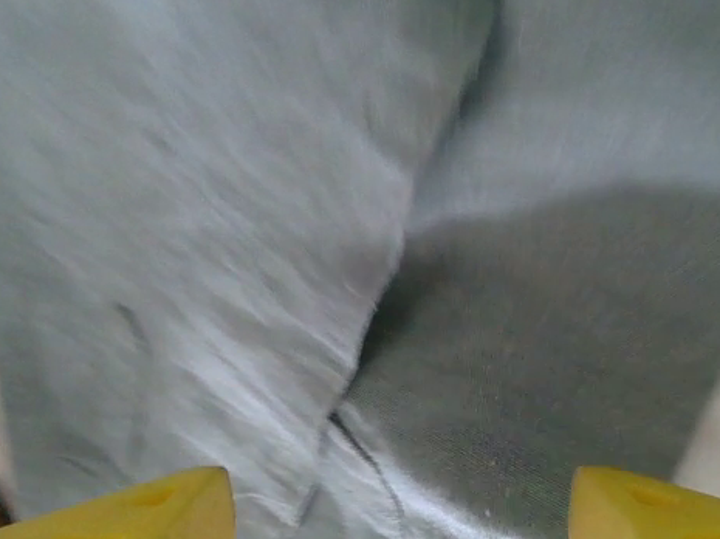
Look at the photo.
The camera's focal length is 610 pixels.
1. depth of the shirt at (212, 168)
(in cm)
Around 16.1 centimetres.
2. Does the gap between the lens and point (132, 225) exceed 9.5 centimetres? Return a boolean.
true
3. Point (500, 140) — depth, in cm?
About 11.4 centimetres from the camera.
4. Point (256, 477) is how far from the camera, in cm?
Maybe 20.1 centimetres.
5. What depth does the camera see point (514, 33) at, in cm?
Somewhere near 10.5 centimetres.
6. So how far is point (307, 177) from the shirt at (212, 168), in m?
That's roughly 0.032 metres.
